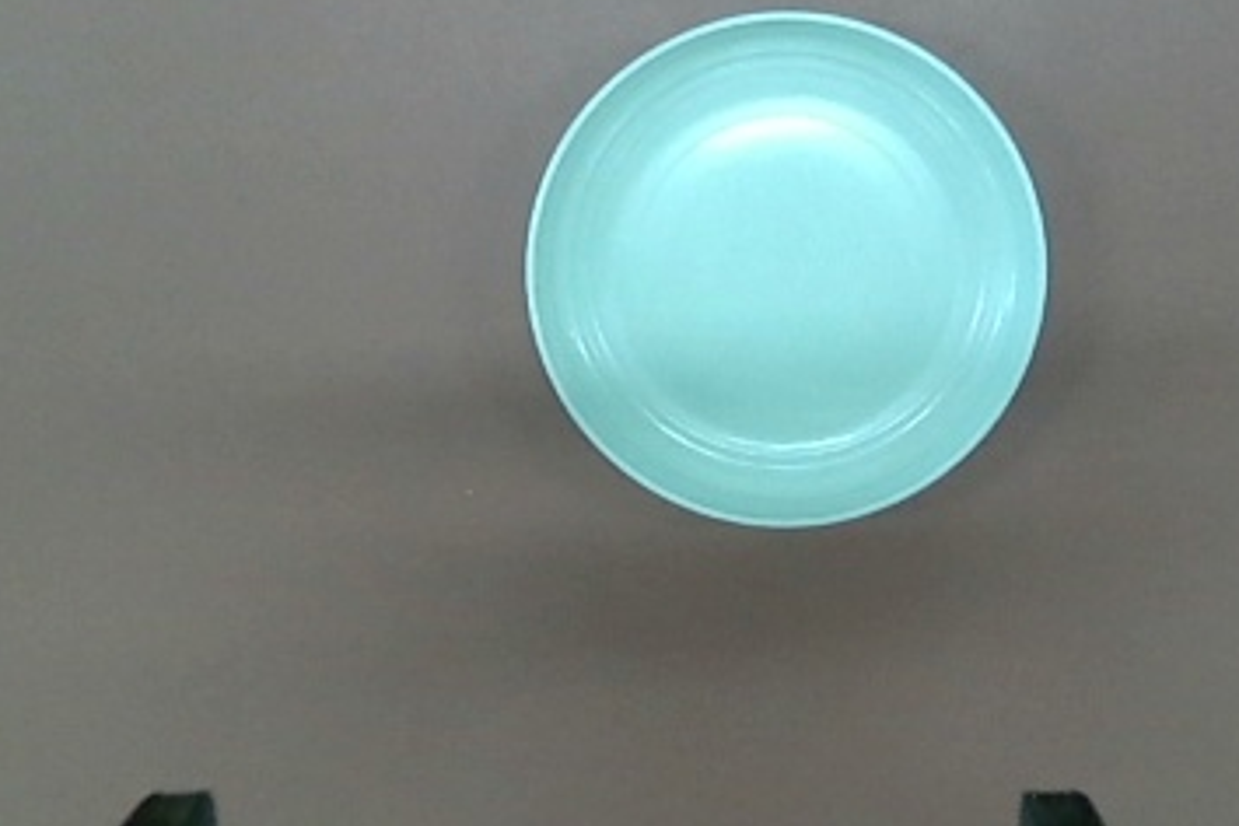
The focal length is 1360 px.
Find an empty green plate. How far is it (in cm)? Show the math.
Pixel: (792, 271)
Opposite edges: (526, 269), (1048, 269)
Span in the image = 1048 - 526 = 522 px
Physical span: about 19.7 cm
Distance from the camera = focal length * physical span / span in the image = 1360 * 19.7 / 522 = 51.3 cm
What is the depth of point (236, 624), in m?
0.566
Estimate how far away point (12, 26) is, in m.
0.534
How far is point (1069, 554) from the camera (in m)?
0.552
